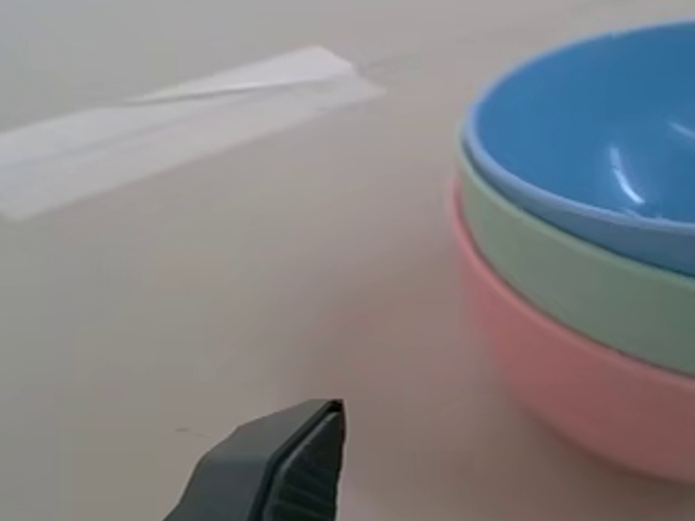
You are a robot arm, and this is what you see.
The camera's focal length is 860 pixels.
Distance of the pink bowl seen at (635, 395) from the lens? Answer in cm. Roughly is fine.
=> 17 cm.
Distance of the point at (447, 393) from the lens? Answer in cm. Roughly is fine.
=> 24 cm.
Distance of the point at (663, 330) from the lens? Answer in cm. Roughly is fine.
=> 16 cm.
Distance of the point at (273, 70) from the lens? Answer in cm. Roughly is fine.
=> 42 cm.
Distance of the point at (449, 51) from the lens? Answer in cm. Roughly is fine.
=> 45 cm.
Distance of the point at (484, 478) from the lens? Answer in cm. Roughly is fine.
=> 21 cm.
